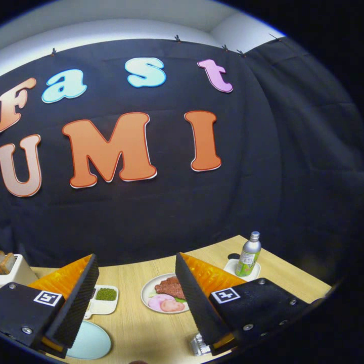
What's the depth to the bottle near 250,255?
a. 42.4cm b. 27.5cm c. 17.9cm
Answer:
a.
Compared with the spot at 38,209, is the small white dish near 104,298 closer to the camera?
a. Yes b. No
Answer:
a.
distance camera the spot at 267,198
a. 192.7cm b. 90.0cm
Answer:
b.
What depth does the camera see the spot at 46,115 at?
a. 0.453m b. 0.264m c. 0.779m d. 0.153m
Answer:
a.
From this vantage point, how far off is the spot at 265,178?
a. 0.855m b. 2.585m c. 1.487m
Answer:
a.
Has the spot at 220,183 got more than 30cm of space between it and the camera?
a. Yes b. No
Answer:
a.
